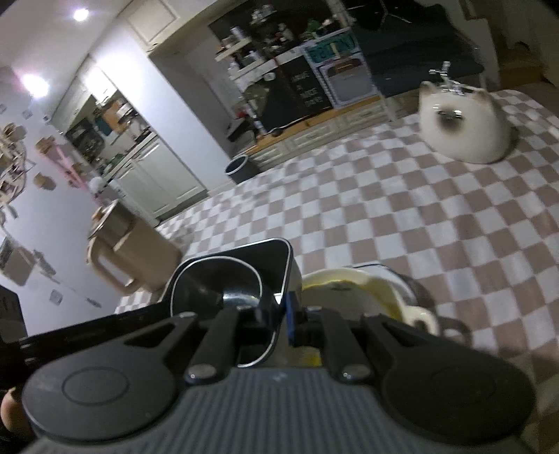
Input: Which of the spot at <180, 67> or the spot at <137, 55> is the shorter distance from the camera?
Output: The spot at <137, 55>
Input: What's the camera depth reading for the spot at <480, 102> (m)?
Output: Around 0.24 m
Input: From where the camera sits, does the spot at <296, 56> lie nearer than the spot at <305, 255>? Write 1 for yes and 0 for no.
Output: 0
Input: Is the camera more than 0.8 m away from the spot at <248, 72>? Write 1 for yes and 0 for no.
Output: 1
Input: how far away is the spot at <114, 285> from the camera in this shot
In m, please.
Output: Around 0.51 m
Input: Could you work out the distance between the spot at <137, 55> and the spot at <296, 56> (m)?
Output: Around 1.27 m
